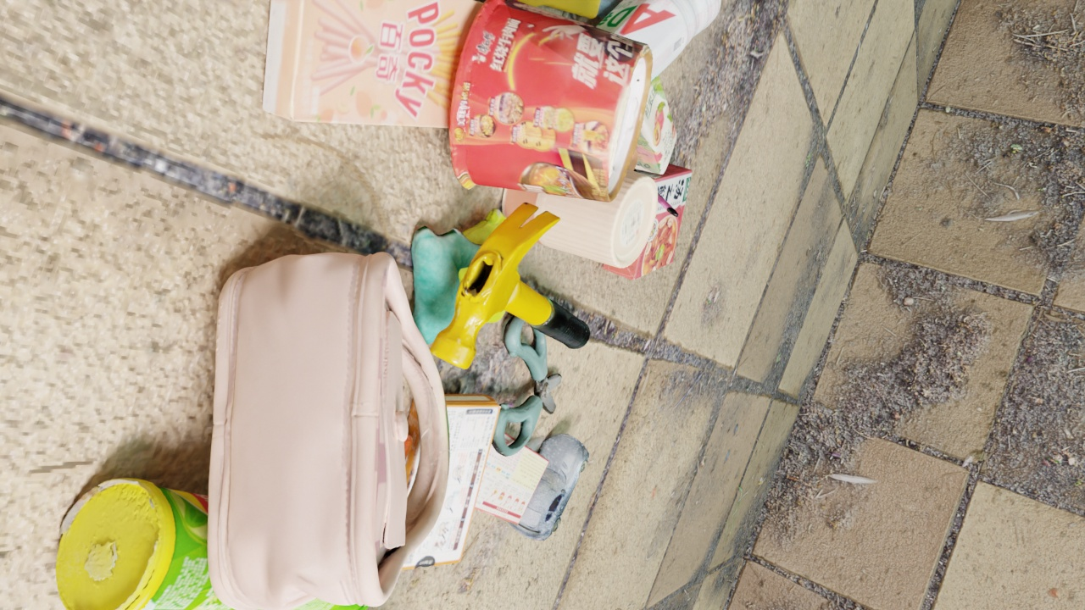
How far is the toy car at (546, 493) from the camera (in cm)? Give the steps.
Endpoints: (571, 436), (525, 536)
Real size ~ 12.1 cm
Size in pixels = sqrt((571 - 525)**2 + (536 - 436)**2) = 110 px
Focal length ~ 780 px
Distance = focal length * real size / size in pixels = 780 * 12.1 / 110 = 85.8 cm
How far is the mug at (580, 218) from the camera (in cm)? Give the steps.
Endpoints: (502, 211), (657, 190)
Real size ~ 13.2 cm
Size in pixels = sqrt((657 - 502)**2 + (211 - 190)**2) = 156 px
Distance = focal length * real size / size in pixels = 780 * 13.2 / 156 = 66.0 cm
